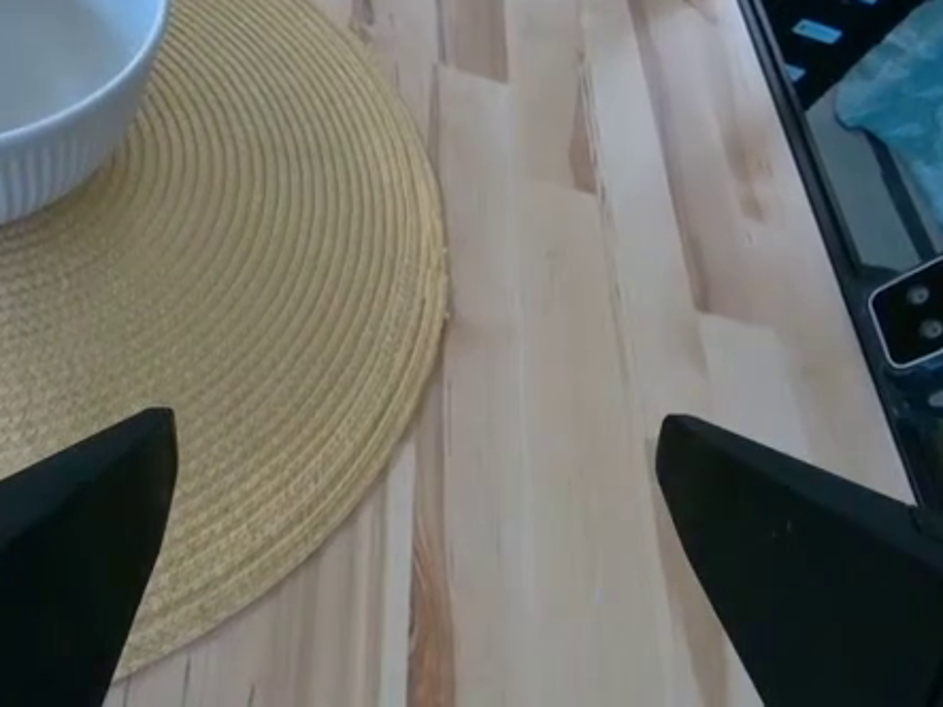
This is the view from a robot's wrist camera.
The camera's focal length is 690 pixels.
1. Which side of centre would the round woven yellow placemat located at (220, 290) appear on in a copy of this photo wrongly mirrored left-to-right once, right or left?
Right.
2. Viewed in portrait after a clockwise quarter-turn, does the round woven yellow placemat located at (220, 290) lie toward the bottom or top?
Top.
